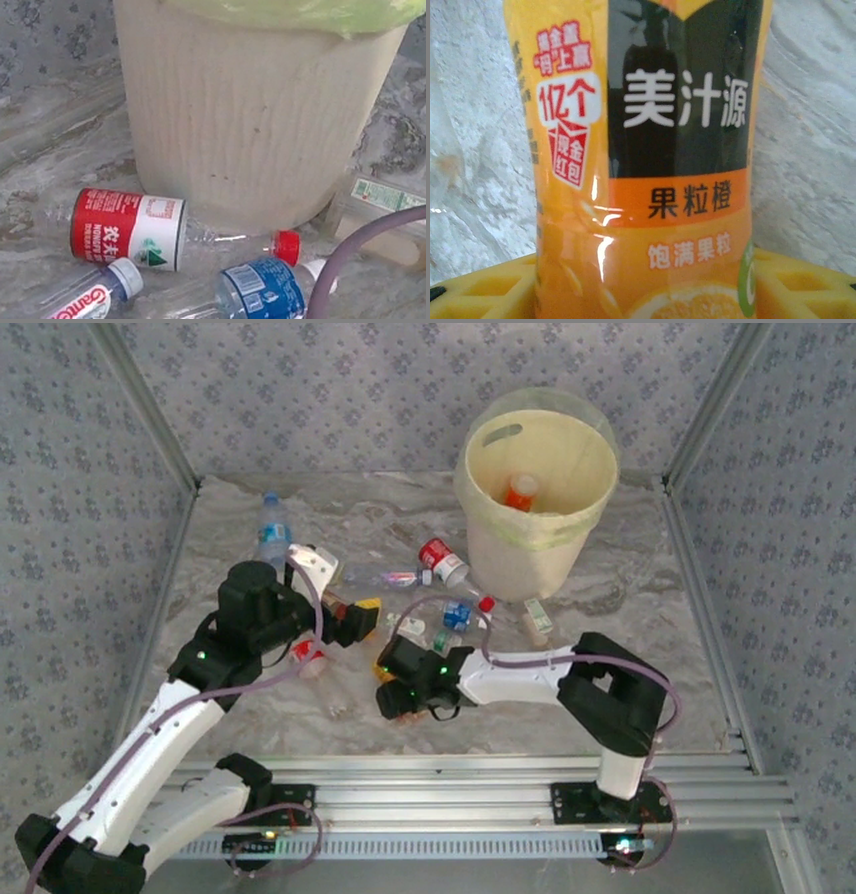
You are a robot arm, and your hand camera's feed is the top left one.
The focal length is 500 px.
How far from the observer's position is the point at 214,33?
0.326 meters

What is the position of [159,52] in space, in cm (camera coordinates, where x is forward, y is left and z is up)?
(36.5, 3.9, 7.6)

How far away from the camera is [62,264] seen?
1.436ft

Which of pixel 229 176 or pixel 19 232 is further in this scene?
pixel 19 232

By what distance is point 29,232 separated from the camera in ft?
1.516

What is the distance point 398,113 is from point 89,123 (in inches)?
15.09

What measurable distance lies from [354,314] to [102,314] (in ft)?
0.697

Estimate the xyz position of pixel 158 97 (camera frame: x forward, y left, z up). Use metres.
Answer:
(0.396, 0.043, 0.048)

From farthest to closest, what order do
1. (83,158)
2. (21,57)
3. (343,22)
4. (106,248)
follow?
1. (21,57)
2. (83,158)
3. (106,248)
4. (343,22)

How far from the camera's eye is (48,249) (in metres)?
0.449

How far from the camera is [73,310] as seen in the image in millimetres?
347

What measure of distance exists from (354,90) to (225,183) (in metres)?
0.125

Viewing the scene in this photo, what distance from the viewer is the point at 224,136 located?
387 mm

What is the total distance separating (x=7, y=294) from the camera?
410mm

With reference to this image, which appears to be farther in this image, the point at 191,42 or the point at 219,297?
the point at 219,297

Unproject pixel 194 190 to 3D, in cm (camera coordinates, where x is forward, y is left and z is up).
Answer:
(44.3, 1.6, -2.8)

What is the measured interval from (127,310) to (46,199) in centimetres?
15.8

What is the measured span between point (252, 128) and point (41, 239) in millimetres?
229

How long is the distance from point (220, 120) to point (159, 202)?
93mm

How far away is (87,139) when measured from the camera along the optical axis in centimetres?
57.1

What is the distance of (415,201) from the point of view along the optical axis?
0.445 m

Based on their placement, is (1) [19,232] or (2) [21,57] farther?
(2) [21,57]

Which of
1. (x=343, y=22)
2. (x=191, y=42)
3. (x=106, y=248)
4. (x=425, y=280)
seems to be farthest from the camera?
(x=425, y=280)
